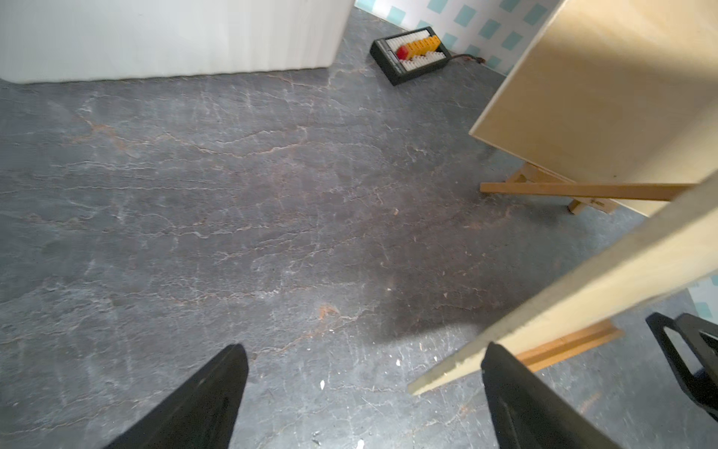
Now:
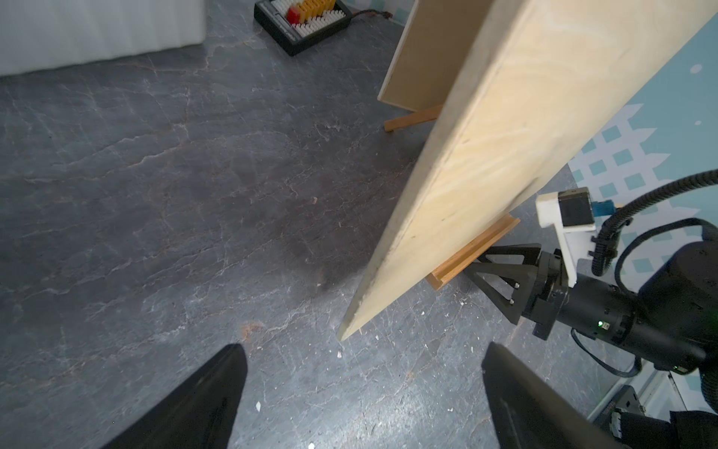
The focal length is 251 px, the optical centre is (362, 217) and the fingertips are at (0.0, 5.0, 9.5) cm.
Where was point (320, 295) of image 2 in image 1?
[389, 300]
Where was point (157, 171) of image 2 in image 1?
[280, 160]
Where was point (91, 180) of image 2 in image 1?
[237, 158]
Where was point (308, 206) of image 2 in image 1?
[389, 215]
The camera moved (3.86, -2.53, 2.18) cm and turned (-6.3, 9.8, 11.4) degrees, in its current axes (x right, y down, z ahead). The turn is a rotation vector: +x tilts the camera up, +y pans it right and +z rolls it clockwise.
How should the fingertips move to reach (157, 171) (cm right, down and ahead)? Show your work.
Match in image 1: (280, 160)
Lens distortion: small
With the camera's turn undone = (280, 160) rotated by (6.3, -9.8, -11.4) degrees = (212, 148)
Disparity in x = 212 - 157 = 55 px
Pixels from centre = 212 - 362 = -150 px
Depth = (focal length · move right - pixels from centre · move ahead) / disparity = (251 · 3.86 - (-150) · 2.18) / 55 = (968.86 - (-327)) / 55 = 1295.86 / 55 = 23.6 cm
Right of the camera ≈ -19.4 cm
Down from the camera ≈ -4.1 cm
Offset = (right, down, depth) - fingertips = (-19.4, -4.1, 23.6) - (0.0, 5.0, 9.5) = (-19.4, -9.1, 14.1) cm
Is that point where the fingertips would close? no
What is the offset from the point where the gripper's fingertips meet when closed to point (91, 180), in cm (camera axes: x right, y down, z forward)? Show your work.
Match in image 1: (237, 158)
Lens distortion: small
With the camera's turn undone = (237, 158) rotated by (6.3, -9.8, -11.4) degrees = (159, 154)
Disparity in x = 159 - 91 = 68 px
Pixels from centre = 159 - 362 = -203 px
Depth = (focal length · move right - pixels from centre · move ahead) / disparity = (251 · 3.86 - (-203) · 2.18) / 68 = (968.86 - (-442.54)) / 68 = 1411.4 / 68 = 20.8 cm
Right of the camera ≈ -22.6 cm
Down from the camera ≈ -2.8 cm
Offset = (right, down, depth) - fingertips = (-22.6, -2.8, 20.8) - (0.0, 5.0, 9.5) = (-22.6, -7.8, 11.3) cm
Is that point where the fingertips would close? no
